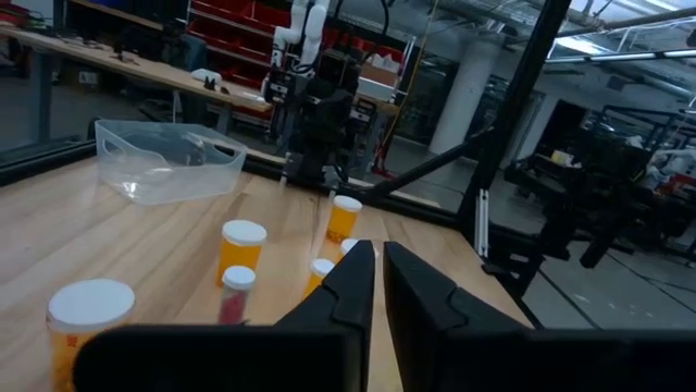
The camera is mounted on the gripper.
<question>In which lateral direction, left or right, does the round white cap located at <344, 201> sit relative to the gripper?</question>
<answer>Left.</answer>
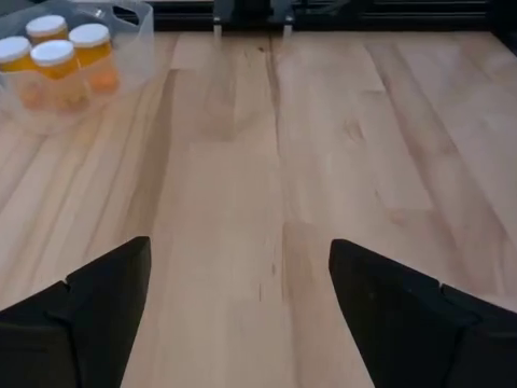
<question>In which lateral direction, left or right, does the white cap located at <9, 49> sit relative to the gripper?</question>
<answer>Left.</answer>
